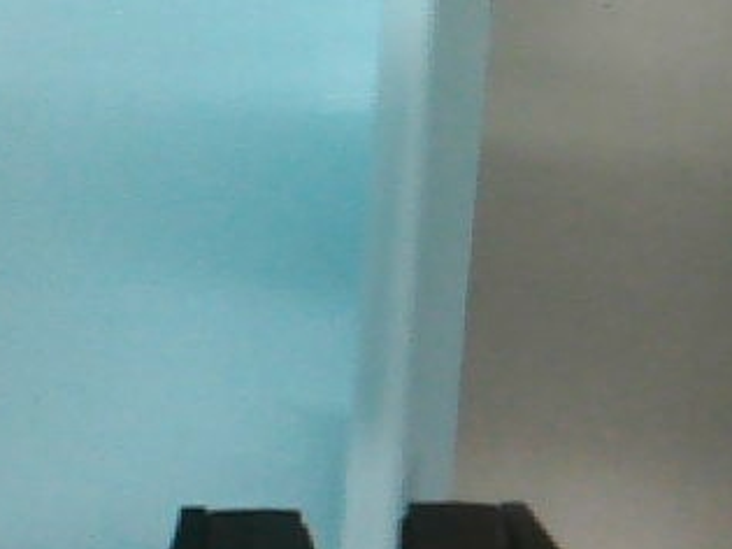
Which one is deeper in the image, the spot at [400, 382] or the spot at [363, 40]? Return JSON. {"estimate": "spot at [363, 40]"}
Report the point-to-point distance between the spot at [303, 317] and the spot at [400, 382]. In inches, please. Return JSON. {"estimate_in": 4.4}
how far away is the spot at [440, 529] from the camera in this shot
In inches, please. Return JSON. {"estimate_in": 4.3}
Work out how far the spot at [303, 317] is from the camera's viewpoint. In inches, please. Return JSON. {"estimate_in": 9.0}
